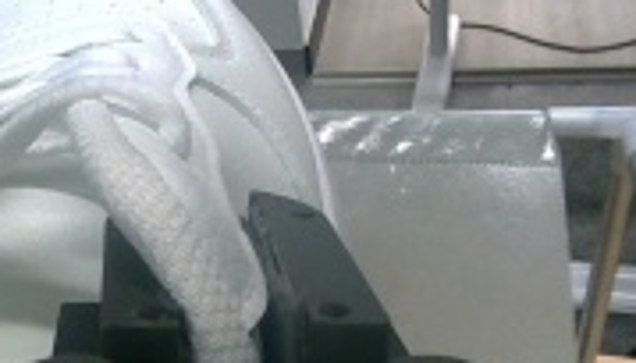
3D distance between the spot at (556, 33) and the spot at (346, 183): 163.3 cm
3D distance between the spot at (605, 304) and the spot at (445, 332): 15.6 cm
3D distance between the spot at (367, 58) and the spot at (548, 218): 157.1 cm
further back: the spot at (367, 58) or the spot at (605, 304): the spot at (367, 58)
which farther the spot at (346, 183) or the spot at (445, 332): the spot at (346, 183)
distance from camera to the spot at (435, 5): 169.0 cm
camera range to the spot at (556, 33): 183.4 cm
